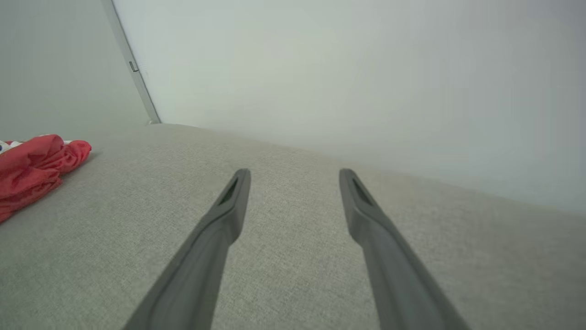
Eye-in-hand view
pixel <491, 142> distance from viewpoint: 38 centimeters
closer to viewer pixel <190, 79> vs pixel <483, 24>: pixel <483, 24>
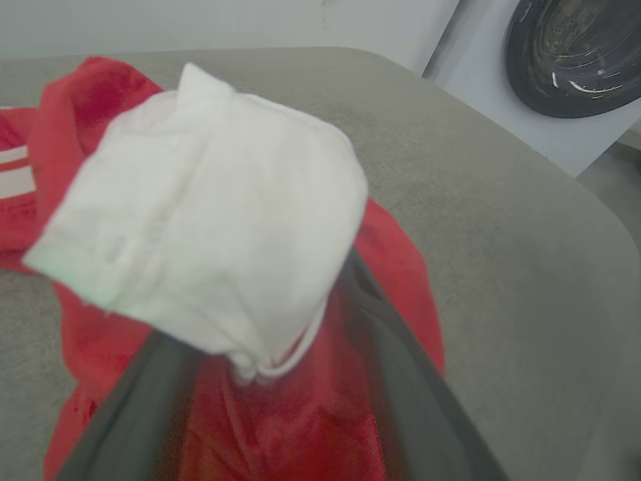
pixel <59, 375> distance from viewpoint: 12 centimeters
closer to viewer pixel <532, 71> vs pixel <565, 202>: pixel <565, 202>
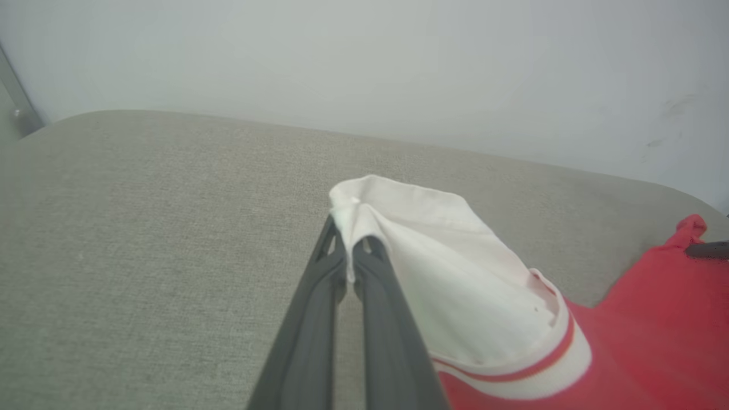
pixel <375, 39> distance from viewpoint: 48 centimeters
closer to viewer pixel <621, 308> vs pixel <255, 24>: pixel <621, 308>
